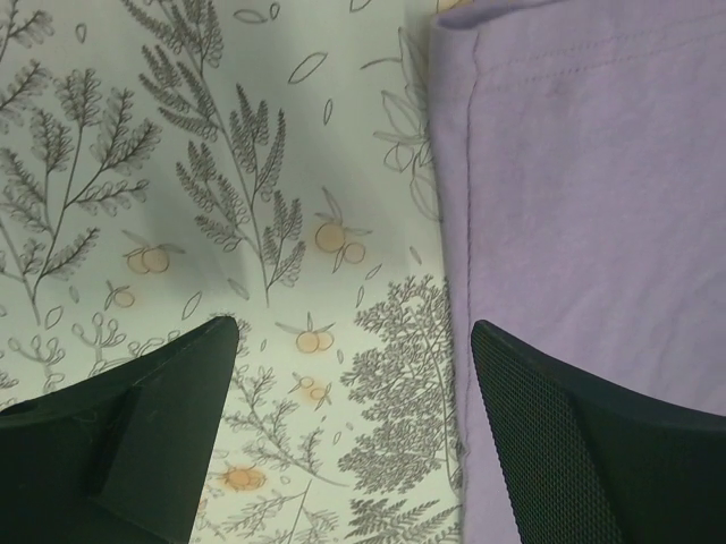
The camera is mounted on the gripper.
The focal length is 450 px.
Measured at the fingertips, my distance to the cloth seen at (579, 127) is 103 millimetres.
